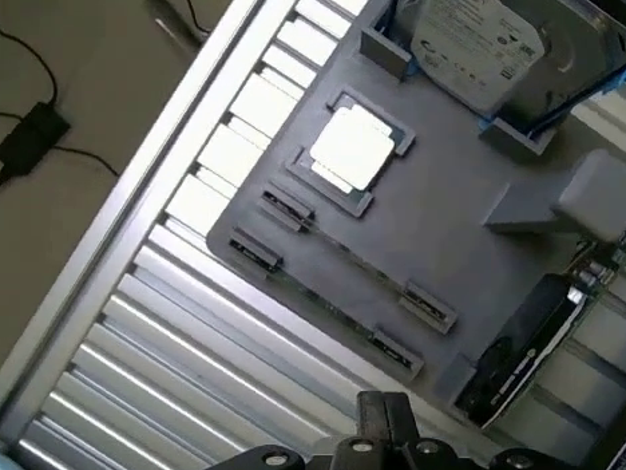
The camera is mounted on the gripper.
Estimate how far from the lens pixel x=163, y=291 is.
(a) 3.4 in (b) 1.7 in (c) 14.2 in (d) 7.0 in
(c)
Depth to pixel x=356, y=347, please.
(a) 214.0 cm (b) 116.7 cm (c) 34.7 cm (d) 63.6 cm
(c)
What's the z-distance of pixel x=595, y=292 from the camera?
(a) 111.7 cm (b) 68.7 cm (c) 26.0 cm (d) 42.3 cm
(c)
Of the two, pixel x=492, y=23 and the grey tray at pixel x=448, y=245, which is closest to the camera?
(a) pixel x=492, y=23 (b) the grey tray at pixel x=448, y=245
(a)
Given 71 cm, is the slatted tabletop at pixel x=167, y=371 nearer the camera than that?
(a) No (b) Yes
(b)
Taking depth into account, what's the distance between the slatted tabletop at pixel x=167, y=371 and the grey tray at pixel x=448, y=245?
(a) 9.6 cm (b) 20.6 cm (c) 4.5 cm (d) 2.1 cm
(b)
